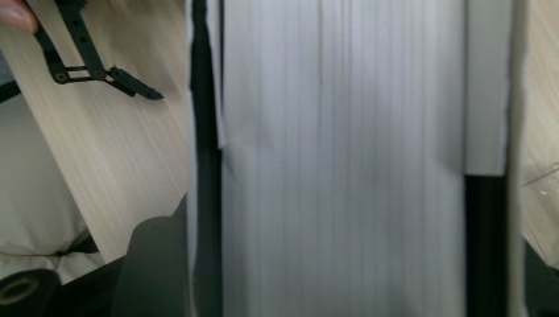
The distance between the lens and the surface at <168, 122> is 24.8 cm.
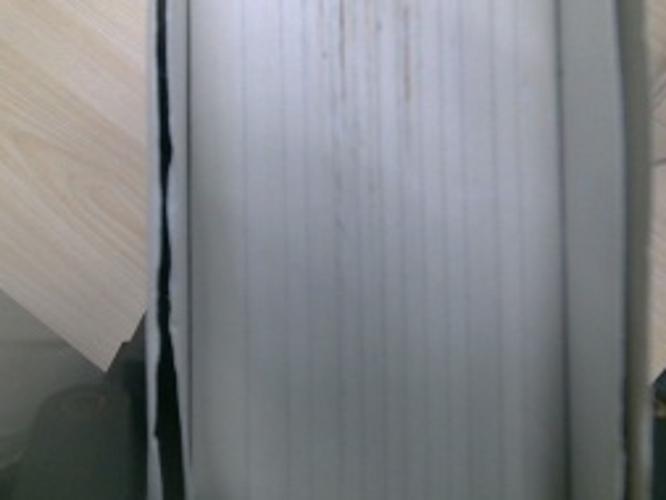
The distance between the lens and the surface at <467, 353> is 6.6 cm.
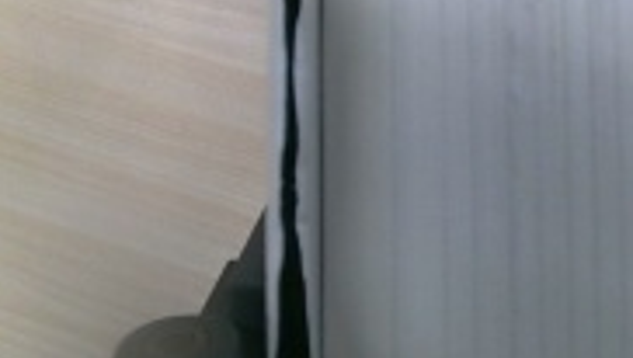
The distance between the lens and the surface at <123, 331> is 31.2 cm.
